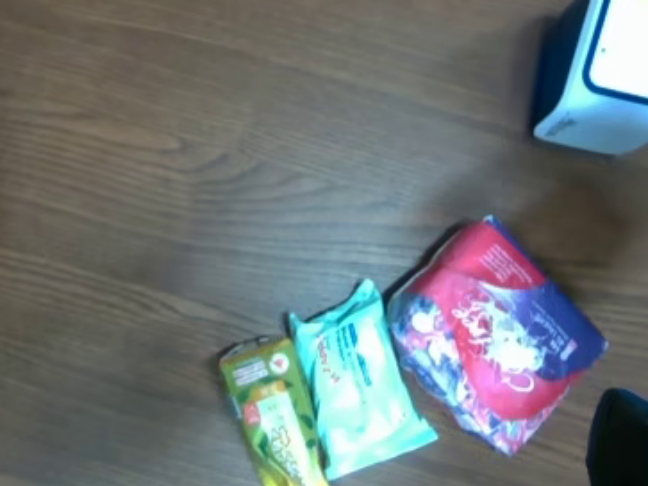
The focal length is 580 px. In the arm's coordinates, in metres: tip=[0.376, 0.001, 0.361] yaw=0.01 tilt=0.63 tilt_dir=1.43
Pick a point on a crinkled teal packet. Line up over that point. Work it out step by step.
Crinkled teal packet: at (373, 427)
Going straight down, the gripper lands at: (223, 338)
Error right in the image ≈ 0.113 m
Error up in the image ≈ -0.064 m
Image right, in the arm's axes = (cos(yaw), sin(yaw)) = (cos(0.01), sin(0.01)) = (1.000, 0.010)
Image up, in the arm's axes = (-sin(yaw), cos(yaw)) = (-0.010, 1.000)
Move = error right * image right + error up * image up = 0.113 * (1.000, 0.010) + (-0.064) * (-0.010, 1.000) = (0.114, -0.063) m
Goal = tip + move = (0.376, 0.001) + (0.114, -0.063) = (0.490, -0.062) m
Length of the move = sqrt(0.114^2 + (-0.063)^2) = 0.130 m
Already lined up (within 0.02 m)? 0.130 >= 0.02, so no
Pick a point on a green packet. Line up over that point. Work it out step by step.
Green packet: at (259, 365)
Going straight down, the gripper lands at: (223, 338)
Error right in the image ≈ 0.026 m
Error up in the image ≈ -0.017 m
Image right, in the arm's axes = (cos(yaw), sin(yaw)) = (cos(0.01), sin(0.01)) = (1.000, 0.010)
Image up, in the arm's axes = (-sin(yaw), cos(yaw)) = (-0.010, 1.000)
Move = error right * image right + error up * image up = 0.026 * (1.000, 0.010) + (-0.017) * (-0.010, 1.000) = (0.026, -0.017) m
Goal = tip + move = (0.376, 0.001) + (0.026, -0.017) = (0.402, -0.016) m
Length of the move = sqrt(0.026^2 + (-0.017)^2) = 0.031 m
Already lined up (within 0.02 m)? 0.031 >= 0.02, so no
